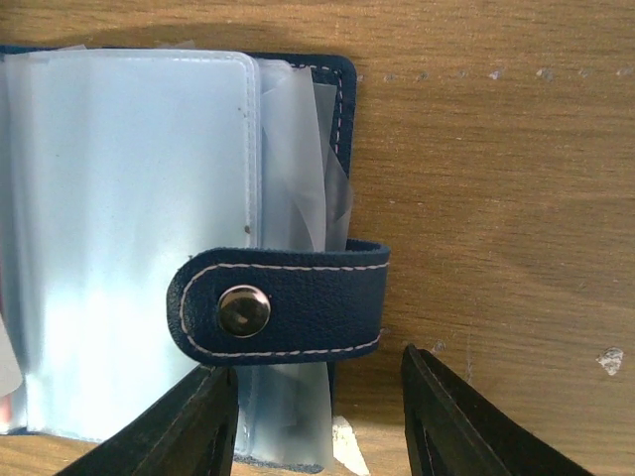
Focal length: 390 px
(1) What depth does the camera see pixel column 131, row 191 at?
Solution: I'd say 8.4 cm.
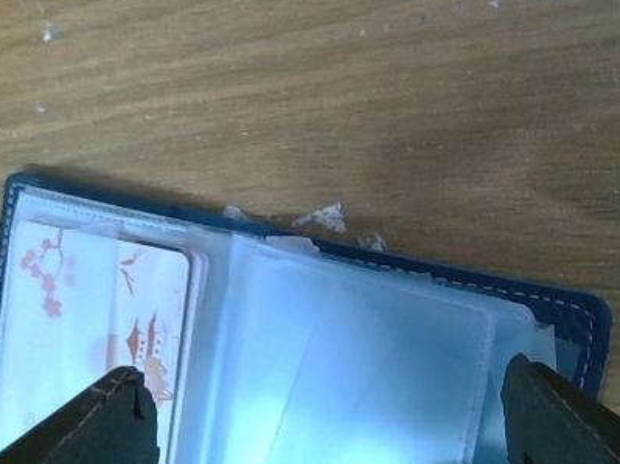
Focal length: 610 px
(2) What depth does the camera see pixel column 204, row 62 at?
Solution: I'd say 15.2 cm.
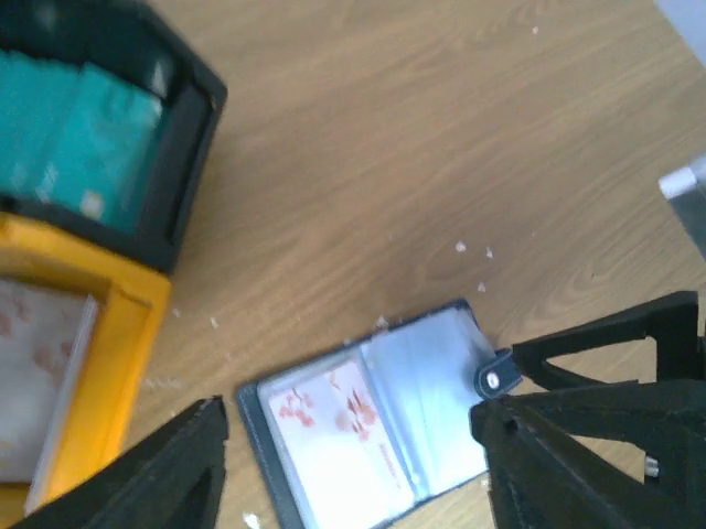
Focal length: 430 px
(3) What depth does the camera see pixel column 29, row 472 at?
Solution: I'd say 20.3 cm.
